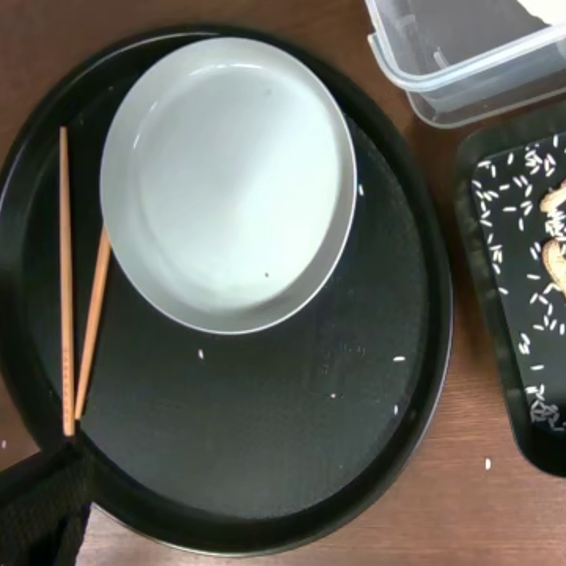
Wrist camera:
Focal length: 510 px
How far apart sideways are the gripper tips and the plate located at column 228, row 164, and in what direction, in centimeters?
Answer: left 7.1 centimeters
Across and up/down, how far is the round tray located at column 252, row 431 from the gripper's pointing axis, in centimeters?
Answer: left 5.7 centimeters and down 17.4 centimeters
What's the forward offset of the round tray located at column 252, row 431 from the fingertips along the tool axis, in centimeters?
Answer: 21.2 centimeters
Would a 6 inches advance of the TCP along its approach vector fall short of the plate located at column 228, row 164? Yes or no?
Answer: yes
